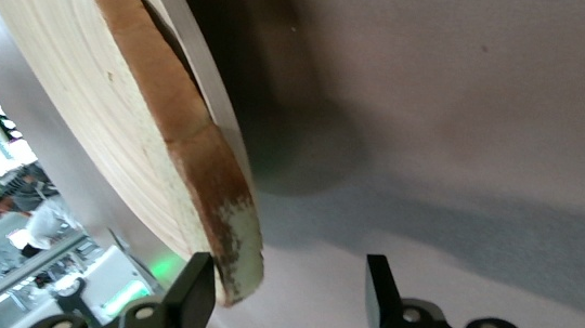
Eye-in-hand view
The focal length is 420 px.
Guess how far the plate located at (46, 23) is from the lens. I need it in centimeters. Leave out the unit.
Answer: 31.5
How far does the plate located at (46, 23) sit to either side of the jaws in centimeters? Leave out the unit. Count left as positive.
Answer: +19.5
